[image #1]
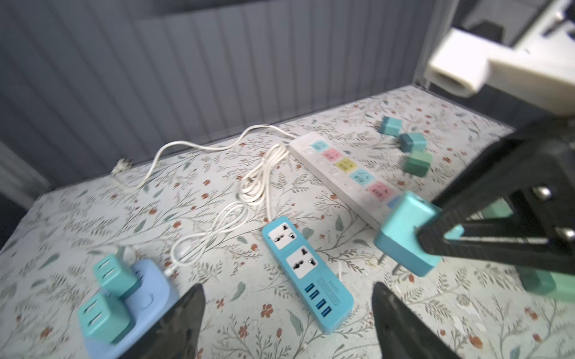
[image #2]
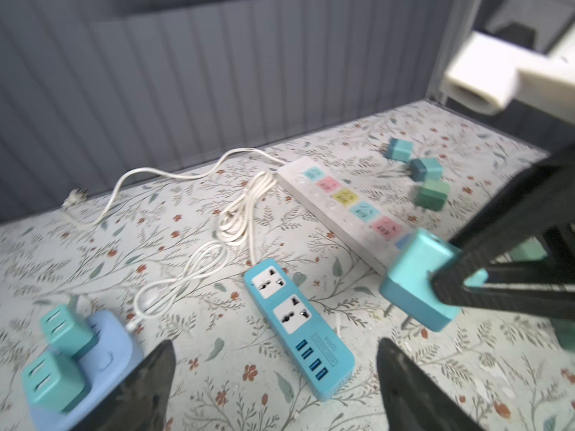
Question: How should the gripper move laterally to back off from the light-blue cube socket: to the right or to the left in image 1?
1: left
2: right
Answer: 1

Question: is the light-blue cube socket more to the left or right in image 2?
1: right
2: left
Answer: 1

